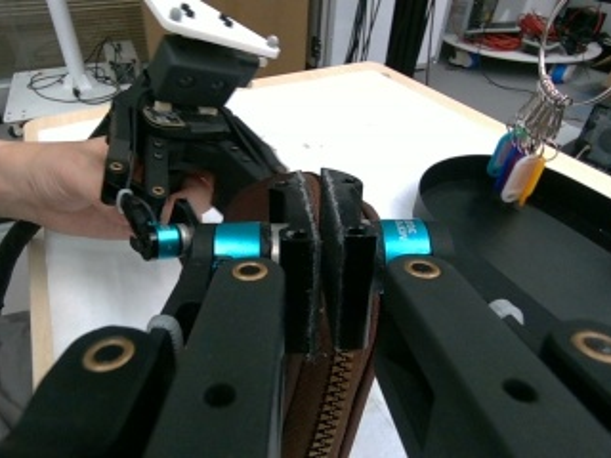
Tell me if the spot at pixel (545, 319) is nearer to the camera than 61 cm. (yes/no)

yes

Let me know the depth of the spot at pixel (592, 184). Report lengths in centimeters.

approximately 45.7 cm

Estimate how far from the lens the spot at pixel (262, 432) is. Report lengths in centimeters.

approximately 4.4 cm

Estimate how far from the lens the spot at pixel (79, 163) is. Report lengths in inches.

approximately 9.6 in

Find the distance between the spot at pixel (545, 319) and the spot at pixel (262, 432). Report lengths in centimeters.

approximately 27.6 cm

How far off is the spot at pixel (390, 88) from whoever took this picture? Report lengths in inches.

approximately 25.0 in

